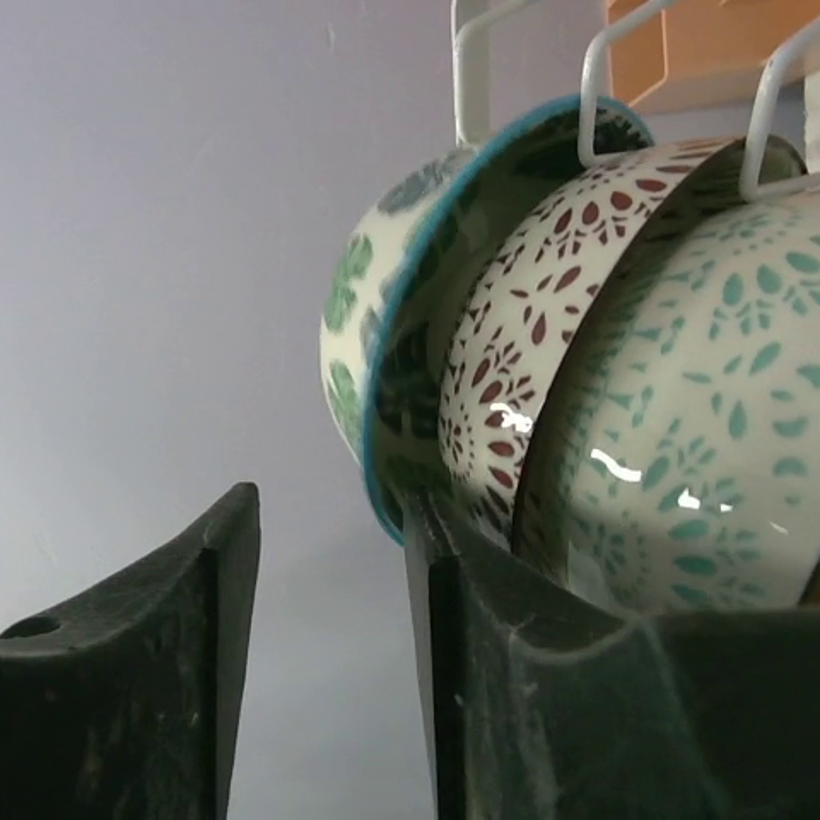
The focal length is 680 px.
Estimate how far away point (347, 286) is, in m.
0.147
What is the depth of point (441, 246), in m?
0.132
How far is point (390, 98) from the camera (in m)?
0.411
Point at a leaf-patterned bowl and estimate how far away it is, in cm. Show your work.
Pixel: (544, 277)
Edge pixels: (450, 471), (676, 143)
Apparent span = sqrt((676 - 450)**2 + (471 - 143)**2) = 398 px
Actual span ~ 7.6 cm
Depth = focal length * actual span / apparent span = 680 * 7.6 / 398 = 13.0 cm
